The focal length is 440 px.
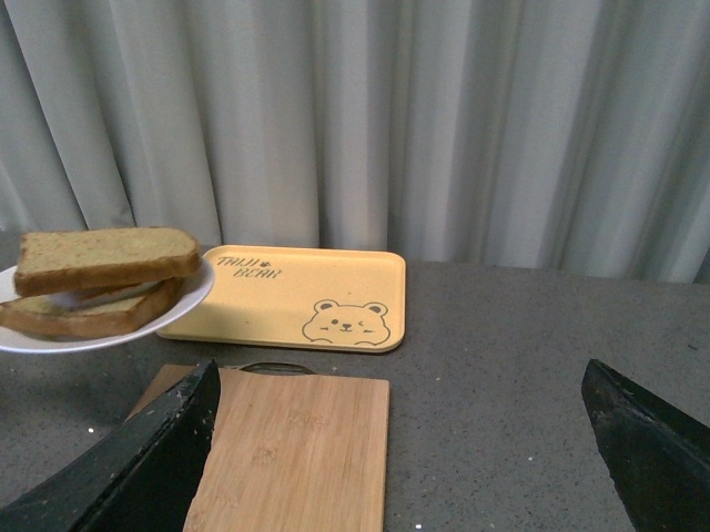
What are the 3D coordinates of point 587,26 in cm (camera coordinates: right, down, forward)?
(27.7, -29.4, 52.4)

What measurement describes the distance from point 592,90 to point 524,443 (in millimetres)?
462

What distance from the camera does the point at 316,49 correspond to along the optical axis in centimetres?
59.1

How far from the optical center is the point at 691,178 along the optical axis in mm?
608

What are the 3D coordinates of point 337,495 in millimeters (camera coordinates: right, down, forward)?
(-14, 174, 341)

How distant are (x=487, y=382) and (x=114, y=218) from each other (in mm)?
635

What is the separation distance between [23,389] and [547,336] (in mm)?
597

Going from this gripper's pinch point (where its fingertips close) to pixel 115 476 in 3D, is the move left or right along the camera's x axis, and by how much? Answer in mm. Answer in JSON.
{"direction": "left", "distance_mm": 43}

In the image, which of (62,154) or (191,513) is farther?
(62,154)

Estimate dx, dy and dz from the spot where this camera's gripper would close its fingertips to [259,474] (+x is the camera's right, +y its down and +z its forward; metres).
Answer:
(-0.086, 0.143, 0.257)

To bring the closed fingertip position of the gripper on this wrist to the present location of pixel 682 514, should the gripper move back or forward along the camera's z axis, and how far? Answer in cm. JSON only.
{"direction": "back", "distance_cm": 2.7}

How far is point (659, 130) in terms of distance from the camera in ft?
1.86

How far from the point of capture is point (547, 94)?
578mm

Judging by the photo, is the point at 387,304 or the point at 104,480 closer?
the point at 104,480

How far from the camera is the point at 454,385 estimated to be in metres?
0.47

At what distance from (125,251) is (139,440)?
35.9cm

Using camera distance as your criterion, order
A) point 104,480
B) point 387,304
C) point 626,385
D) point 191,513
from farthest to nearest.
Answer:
point 387,304 > point 191,513 > point 626,385 > point 104,480

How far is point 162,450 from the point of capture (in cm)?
7.5

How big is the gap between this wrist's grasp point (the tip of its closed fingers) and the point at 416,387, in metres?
0.38

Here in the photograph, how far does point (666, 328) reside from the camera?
0.56 meters

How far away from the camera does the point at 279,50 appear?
564 mm

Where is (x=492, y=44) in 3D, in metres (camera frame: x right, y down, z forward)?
(0.178, -0.297, 0.574)

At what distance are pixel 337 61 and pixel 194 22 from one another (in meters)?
0.20

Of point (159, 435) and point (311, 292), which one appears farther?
point (311, 292)

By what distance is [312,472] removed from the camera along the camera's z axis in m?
0.36

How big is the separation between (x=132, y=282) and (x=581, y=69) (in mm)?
568

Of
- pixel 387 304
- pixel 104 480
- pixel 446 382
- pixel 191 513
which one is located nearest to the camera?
pixel 104 480
